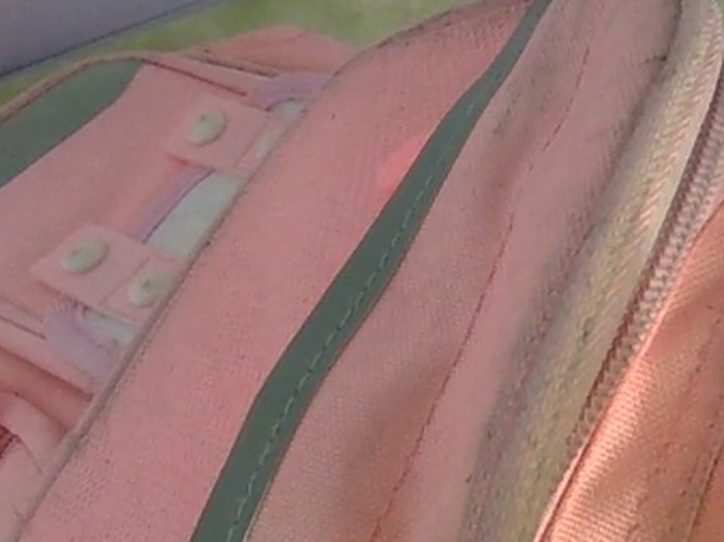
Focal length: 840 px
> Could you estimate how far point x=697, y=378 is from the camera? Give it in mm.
111
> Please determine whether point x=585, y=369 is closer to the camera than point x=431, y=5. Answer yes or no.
Yes.
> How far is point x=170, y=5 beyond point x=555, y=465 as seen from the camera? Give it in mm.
414
